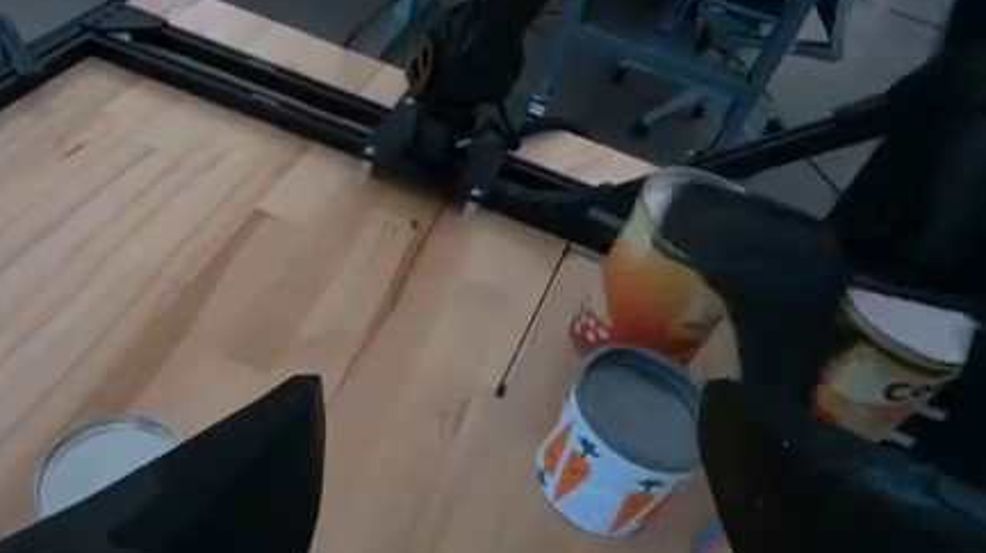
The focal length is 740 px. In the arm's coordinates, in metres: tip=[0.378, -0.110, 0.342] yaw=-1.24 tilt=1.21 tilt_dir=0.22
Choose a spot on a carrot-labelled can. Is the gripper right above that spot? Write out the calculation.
Carrot-labelled can: at (615, 440)
Where the gripper would land: below the picture
Error right in the picture ~ 0.094 m
Error up in the picture ~ 0.114 m
Picture right, in the arm's axes = (cos(yaw), sin(yaw)) = (cos(-1.24), sin(-1.24)) = (0.325, -0.946)
Picture up, in the arm's axes = (-sin(yaw), cos(yaw)) = (0.946, 0.325)
Move = error right * picture right + error up * picture up = 0.094 * (0.325, -0.946) + 0.114 * (0.946, 0.325) = (0.138, -0.052) m
New position = tip + move = (0.378, -0.110) + (0.138, -0.052) = (0.516, -0.162) m
Distance to move = sqrt(0.138**2 + (-0.052)**2) = 0.147 m
Lined up (within 0.02 m)? 0.147 >= 0.02, so no
